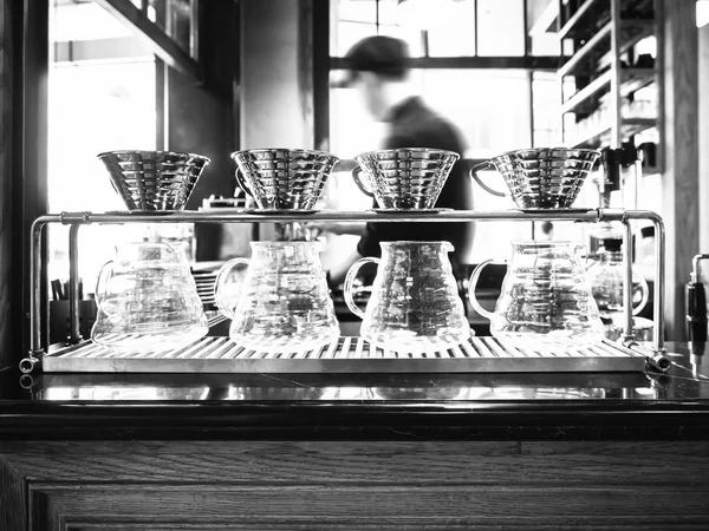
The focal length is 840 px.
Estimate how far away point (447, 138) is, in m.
2.848
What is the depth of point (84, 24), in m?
3.135
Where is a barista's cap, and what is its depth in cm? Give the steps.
Pixel: (375, 58)
Opposite edges: (333, 84), (408, 47)
Apparent size = sqrt((408 - 333)^2 + (84 - 47)^2) = 84 px
Actual size ≈ 28.4 cm
Distance from the camera = focal length * actual size / apparent size = 840 * 28.4 / 84 = 284.0 cm
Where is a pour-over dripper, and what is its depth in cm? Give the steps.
Pixel: (540, 176)
Opposite edges: (470, 176), (592, 168)
Apparent size = sqrt((592 - 470)^2 + (176 - 168)^2) = 122 px
Actual size ≈ 12.8 cm
Distance from the camera = focal length * actual size / apparent size = 840 * 12.8 / 122 = 88.1 cm
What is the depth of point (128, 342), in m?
0.928
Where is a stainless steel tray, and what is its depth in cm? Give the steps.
Pixel: (344, 361)
Opposite edges: (41, 361), (646, 356)
Apparent size = sqrt((646 - 41)^2 + (361 - 356)^2) = 605 px
Actual size ≈ 63.5 cm
Distance from the camera = focal length * actual size / apparent size = 840 * 63.5 / 605 = 88.2 cm
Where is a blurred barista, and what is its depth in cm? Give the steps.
Pixel: (404, 132)
Opposite edges: (383, 35), (459, 279)
Apparent size = sqrt((459 - 383)^2 + (279 - 35)^2) = 256 px
Actual size ≈ 86.4 cm
Distance from the camera = focal length * actual size / apparent size = 840 * 86.4 / 256 = 283.5 cm
